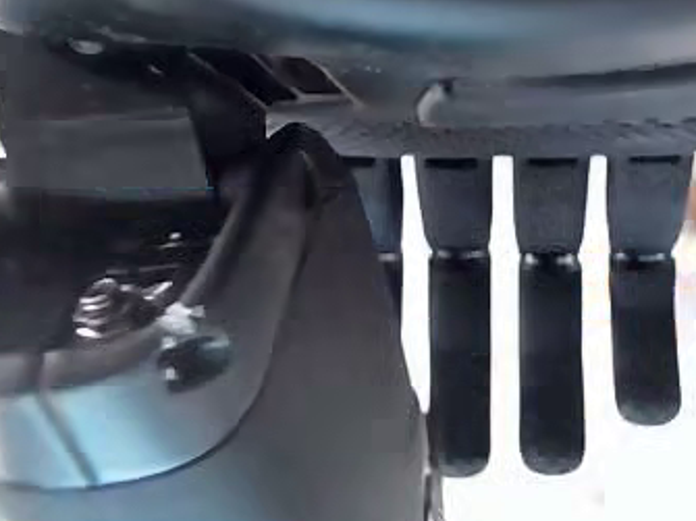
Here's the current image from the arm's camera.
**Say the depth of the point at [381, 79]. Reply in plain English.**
Seen from the camera, the point at [381, 79] lies at a depth of 5.9 cm.

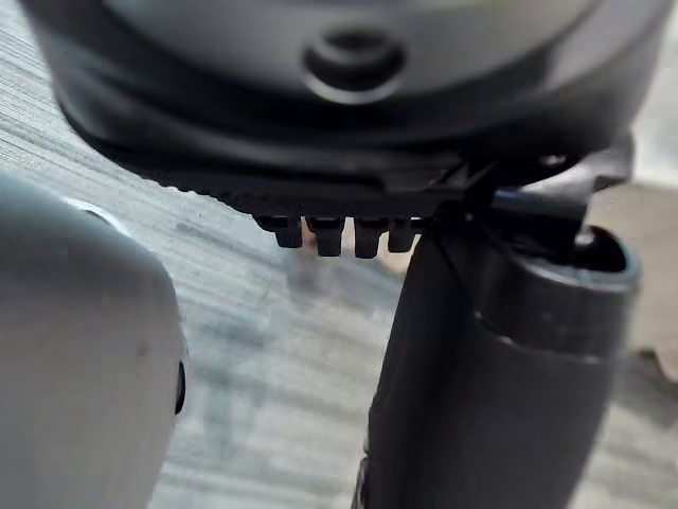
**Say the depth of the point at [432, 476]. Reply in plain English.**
Seen from the camera, the point at [432, 476] lies at a depth of 6.0 cm.

